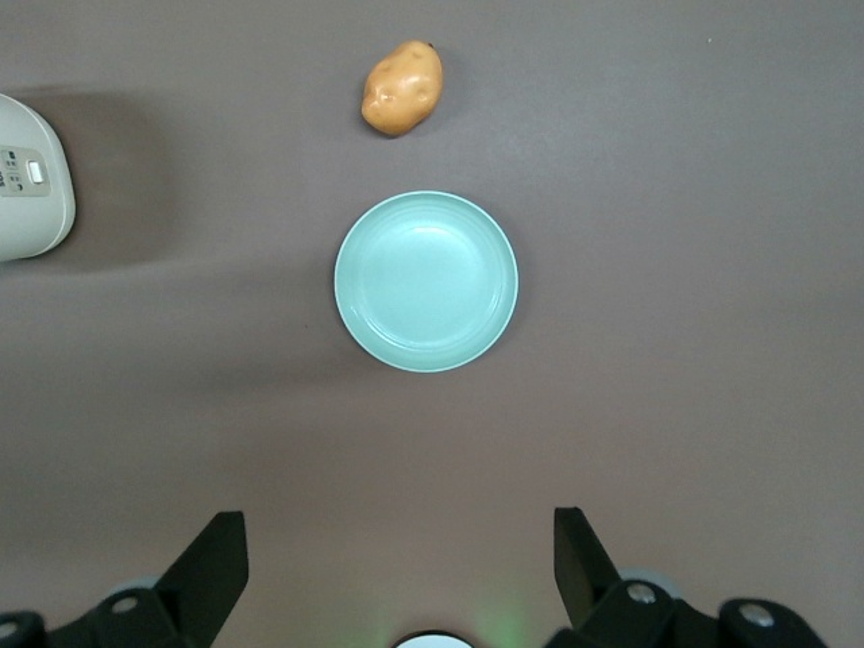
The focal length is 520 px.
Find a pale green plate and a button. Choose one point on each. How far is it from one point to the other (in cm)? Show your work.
Pale green plate: pixel (427, 277), depth ≈ 56.3 cm
Button: pixel (34, 169), depth ≈ 47.0 cm
Offset in the image plane ≈ 36.8 cm
Depth offset = 56.3 - 47.0 = 9.3 cm
Straight-line distance = √(offset in the image plane² + depth offset²) = √(36.8² + 9.3²) = 38.0 cm
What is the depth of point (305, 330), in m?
0.585
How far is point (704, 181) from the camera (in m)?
0.556
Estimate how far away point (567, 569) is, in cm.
12.2
